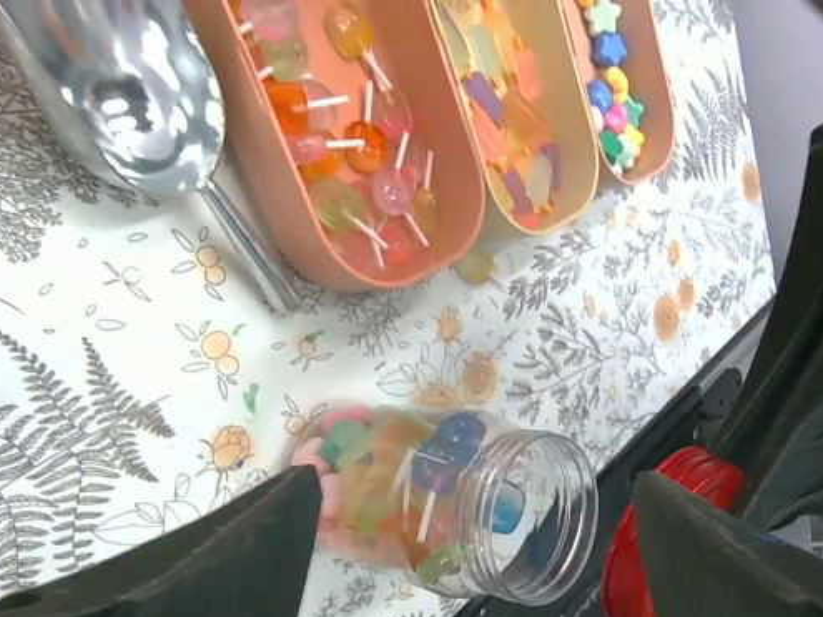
**Figure out the distance from the fingertips to the shiny metal scoop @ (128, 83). A rough figure will do. Reply in plain English.**
Straight-line range from the fingertips to the shiny metal scoop: 18 centimeters.

**How much further along its pointing direction must the tool tip go to reach the level of the pink tray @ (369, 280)? A rough figure will do. Reply in plain English.**
The axial distance from the jaws to the pink tray is 13 centimeters.

**Does the pink tray lie left or right of the jaws? Reply in plain English.**
To center on the pink tray, the arm must translate left.

